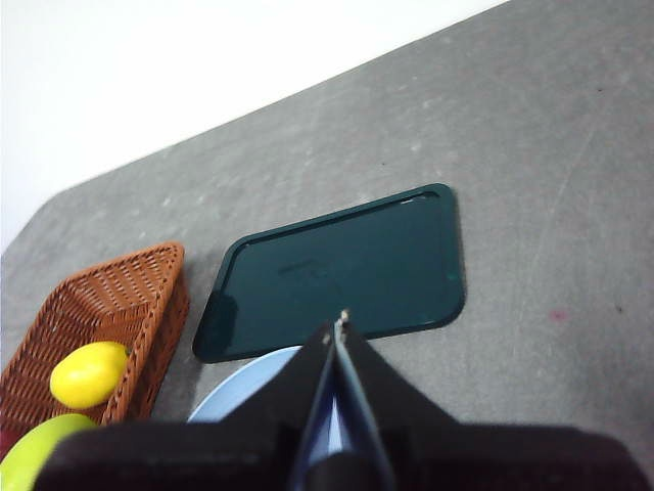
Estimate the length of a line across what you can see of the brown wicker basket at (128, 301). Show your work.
Real size: about 17.8 cm
Edges: (17, 350), (182, 326)
Size in the image = sqrt((182 - 17)^2 + (350 - 326)^2) = 167 px
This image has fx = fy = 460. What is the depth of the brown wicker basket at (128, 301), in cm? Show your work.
Depth = focal length * real size / size in the image = 460 * 17.8 / 167 = 49.0 cm
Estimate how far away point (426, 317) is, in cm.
35.4
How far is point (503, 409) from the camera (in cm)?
29.2
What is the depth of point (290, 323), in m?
0.416
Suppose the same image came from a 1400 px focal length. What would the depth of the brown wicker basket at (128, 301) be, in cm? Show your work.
Depth = focal length * real size / size in the image = 1400 * 17.8 / 167 = 149.2 cm
